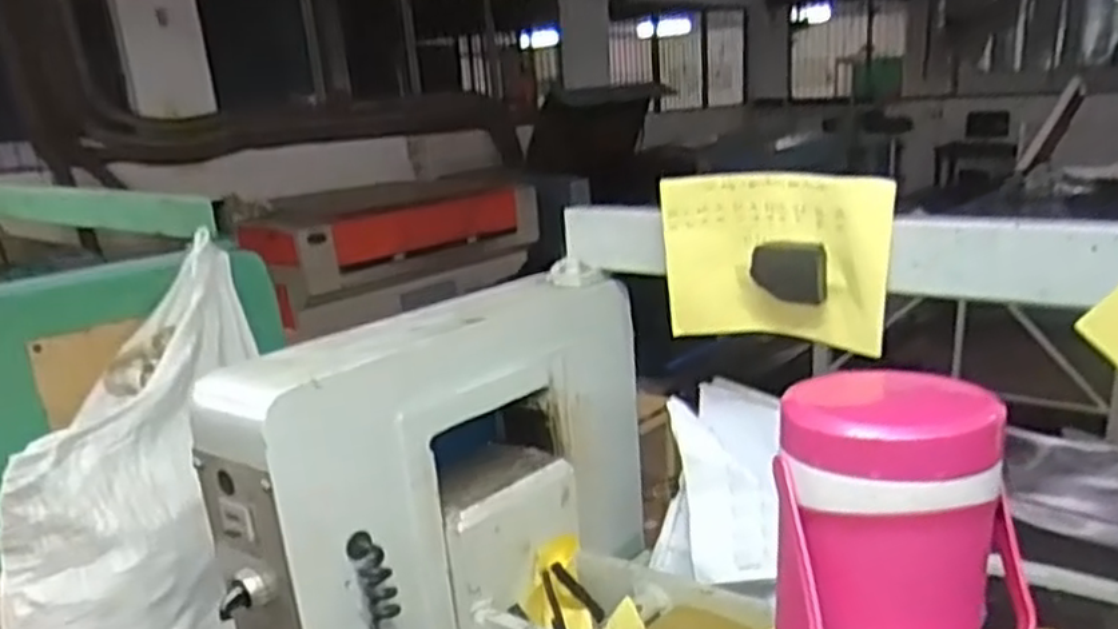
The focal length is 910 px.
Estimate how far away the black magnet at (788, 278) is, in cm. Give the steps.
Edges: (750, 273), (827, 273)
Physical size ≈ 7.0 cm
Size in the image = 827 − 750 = 77 px
Distance = focal length × physical size / size in the image = 910 × 7.0 / 77 = 82.7 cm
